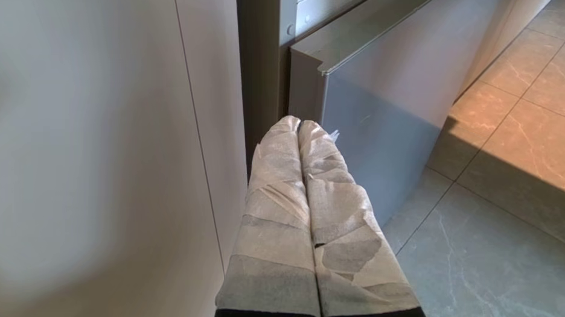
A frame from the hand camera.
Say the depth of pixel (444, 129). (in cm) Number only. 145.8
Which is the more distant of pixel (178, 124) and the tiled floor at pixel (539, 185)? tiled floor at pixel (539, 185)
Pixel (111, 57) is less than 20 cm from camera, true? No.
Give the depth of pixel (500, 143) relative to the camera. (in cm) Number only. 142.4
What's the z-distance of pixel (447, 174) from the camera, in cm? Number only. 132.0
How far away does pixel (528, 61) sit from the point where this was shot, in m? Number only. 1.739
